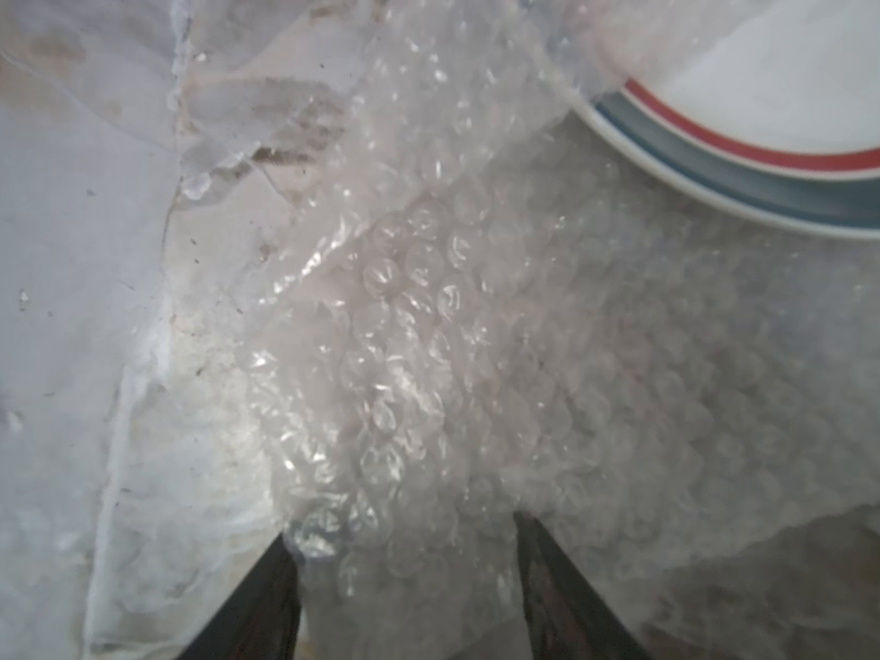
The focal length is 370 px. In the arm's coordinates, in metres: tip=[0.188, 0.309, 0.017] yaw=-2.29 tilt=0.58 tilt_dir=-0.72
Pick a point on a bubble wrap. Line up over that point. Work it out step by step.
Bubble wrap: pixel (609, 363)
Where the gripper would land: (415, 537)
Gap right in the picture ≈ 0.050 m
Gap up in the picture ≈ 0.043 m
Picture right, in the arm's axes = (cos(yaw), sin(yaw)) = (cos(-2.29), sin(-2.29)) = (-0.659, -0.752)
Picture up, in the arm's axes = (-sin(yaw), cos(yaw)) = (0.752, -0.659)
Move = gap right · picture right + gap up · picture up = 0.050 · (-0.659, -0.752) + 0.043 · (0.752, -0.659) = (-0.001, -0.066) m
Target = tip + move = (0.188, 0.309) + (-0.001, -0.066) = (0.187, 0.243) m
Length of the move = √((-0.001)² + (-0.066)²) = 0.066 m
Lined up before the move (within 0.02 m)? 0.066 ≥ 0.02, so no
